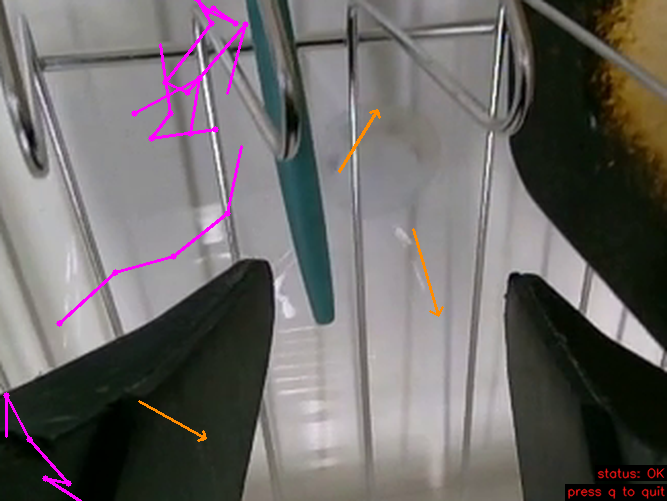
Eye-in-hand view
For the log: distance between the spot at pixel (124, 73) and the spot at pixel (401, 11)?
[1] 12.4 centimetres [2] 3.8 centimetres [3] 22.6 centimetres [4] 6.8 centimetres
4
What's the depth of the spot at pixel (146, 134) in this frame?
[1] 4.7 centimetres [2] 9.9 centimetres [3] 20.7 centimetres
3
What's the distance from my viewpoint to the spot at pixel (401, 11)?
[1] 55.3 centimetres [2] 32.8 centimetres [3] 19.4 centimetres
3
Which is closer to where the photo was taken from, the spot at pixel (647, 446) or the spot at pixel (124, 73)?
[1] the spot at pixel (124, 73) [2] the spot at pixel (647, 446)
2
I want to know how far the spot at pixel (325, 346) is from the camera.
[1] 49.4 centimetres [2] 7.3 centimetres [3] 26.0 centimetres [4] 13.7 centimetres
3
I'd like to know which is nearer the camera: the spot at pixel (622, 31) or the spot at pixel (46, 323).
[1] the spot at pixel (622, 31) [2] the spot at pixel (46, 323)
1
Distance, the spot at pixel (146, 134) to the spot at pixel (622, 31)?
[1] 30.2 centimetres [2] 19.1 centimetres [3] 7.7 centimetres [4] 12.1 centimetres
4
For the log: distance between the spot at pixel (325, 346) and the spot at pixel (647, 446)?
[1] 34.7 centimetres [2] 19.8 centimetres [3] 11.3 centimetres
2
